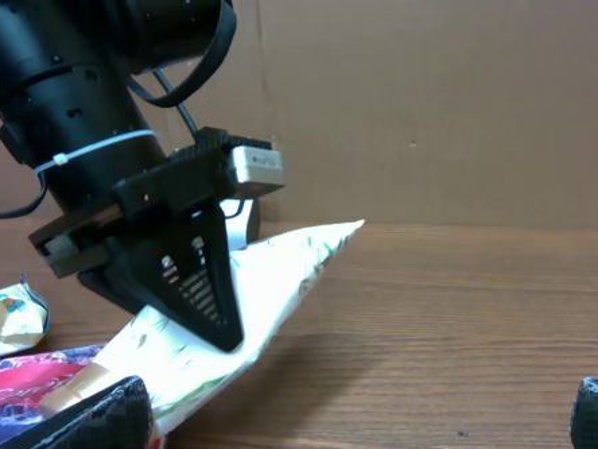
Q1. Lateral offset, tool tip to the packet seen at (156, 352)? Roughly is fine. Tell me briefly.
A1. 11cm to the left.

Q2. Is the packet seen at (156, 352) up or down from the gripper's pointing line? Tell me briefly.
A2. Move down.

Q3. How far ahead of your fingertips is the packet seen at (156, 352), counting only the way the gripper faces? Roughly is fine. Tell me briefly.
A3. I'd say 11cm.

